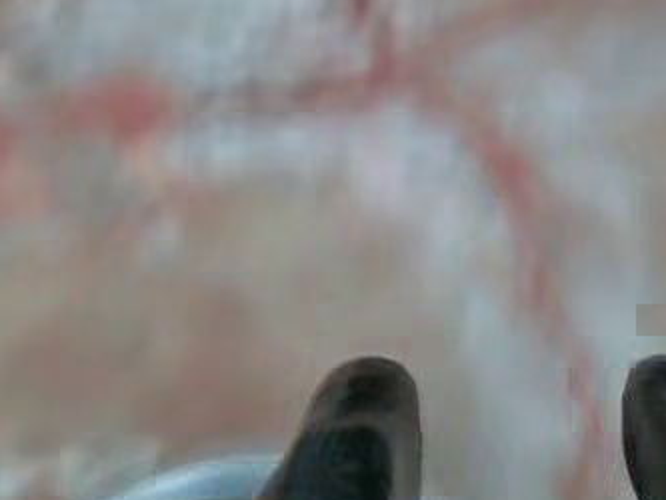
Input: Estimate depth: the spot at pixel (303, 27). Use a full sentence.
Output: Looking through the camera, the spot at pixel (303, 27) is about 40.4 centimetres away.
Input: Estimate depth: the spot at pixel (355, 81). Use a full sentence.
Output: Looking through the camera, the spot at pixel (355, 81) is about 36.1 centimetres away.
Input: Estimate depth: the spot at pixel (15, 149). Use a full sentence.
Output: Looking through the camera, the spot at pixel (15, 149) is about 37.7 centimetres away.
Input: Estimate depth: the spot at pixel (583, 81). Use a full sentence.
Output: Looking through the camera, the spot at pixel (583, 81) is about 33.0 centimetres away.
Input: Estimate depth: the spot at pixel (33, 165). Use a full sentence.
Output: Looking through the camera, the spot at pixel (33, 165) is about 36.4 centimetres away.
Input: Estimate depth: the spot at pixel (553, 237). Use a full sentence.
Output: Looking through the camera, the spot at pixel (553, 237) is about 26.9 centimetres away.
